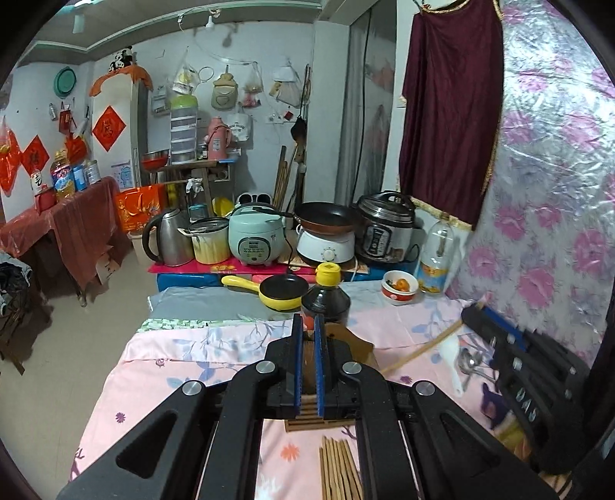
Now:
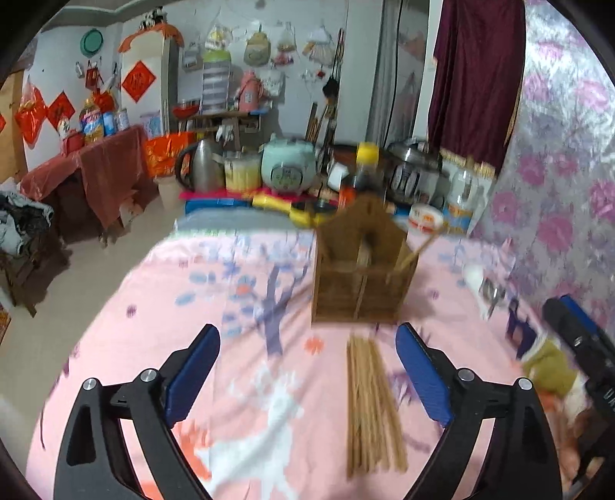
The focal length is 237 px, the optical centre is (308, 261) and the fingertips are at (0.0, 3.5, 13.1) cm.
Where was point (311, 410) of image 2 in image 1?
out of view
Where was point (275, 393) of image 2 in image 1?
[259, 497]
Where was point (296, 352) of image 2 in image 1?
[275, 460]
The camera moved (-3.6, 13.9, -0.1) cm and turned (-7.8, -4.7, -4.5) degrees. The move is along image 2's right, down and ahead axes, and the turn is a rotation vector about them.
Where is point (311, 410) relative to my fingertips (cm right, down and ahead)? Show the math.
Match in image 1: out of view, so can't triangulate
Estimated depth ~ 24.9 cm
Right of the camera ~ 0.4 cm
Down from the camera ~ 18.2 cm
From the fingertips = (right, down, depth) - fingertips = (0.4, 18.2, 24.9) - (0.0, 3.5, 13.1) = (0.4, 14.7, 11.8) cm
Would closing now pinch that exact spot? no
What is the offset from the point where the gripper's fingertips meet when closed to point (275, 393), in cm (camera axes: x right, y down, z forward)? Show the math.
Match in image 1: (259, 497)
Lens distortion: too large to triangulate
Estimated depth ~ 26.4 cm
Right of the camera ~ -4.2 cm
Down from the camera ~ 16.6 cm
From the fingertips = (right, down, depth) - fingertips = (-4.2, 16.6, 26.4) - (0.0, 3.5, 13.1) = (-4.2, 13.1, 13.3) cm
Would closing now pinch that exact spot? no
